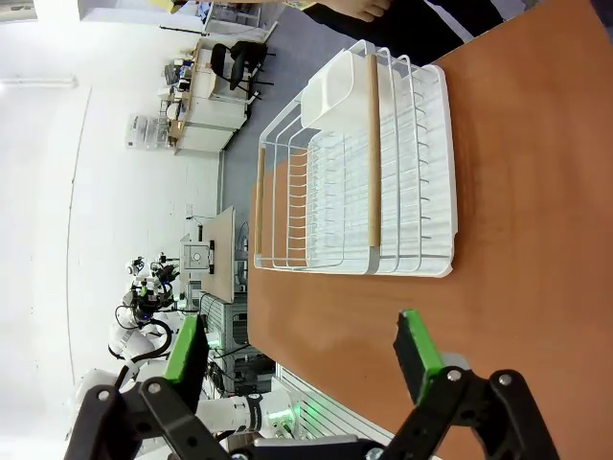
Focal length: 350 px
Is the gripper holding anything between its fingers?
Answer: No, it's empty.
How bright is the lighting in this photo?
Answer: Bright, with the white wall nearly washed out.
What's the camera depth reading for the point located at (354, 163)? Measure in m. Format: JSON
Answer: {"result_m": 0.64}
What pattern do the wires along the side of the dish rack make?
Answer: They form a grid of evenly spaced white bars with gaps between them.
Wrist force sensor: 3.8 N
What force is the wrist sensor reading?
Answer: 3.8 N
